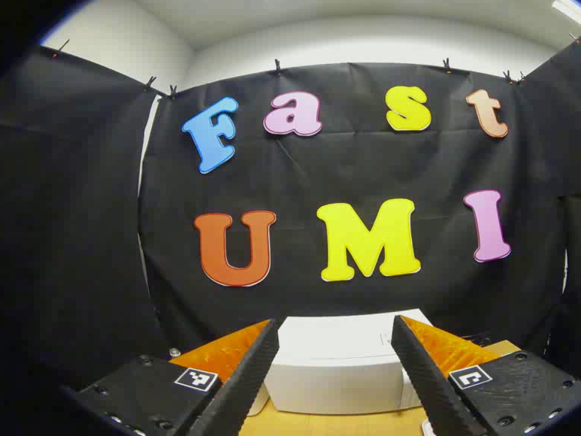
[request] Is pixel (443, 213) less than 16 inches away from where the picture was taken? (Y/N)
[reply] N
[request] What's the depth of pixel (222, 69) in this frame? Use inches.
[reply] Its depth is about 38.9 inches.
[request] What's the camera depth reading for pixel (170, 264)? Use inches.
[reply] About 31.9 inches from the camera.
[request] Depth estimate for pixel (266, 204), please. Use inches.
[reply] Estimated at 31.9 inches.
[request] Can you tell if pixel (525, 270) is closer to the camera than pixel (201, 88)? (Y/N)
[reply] Y
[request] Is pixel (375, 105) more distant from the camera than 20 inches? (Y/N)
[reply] Y
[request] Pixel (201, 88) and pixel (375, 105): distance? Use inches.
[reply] 31.4 inches
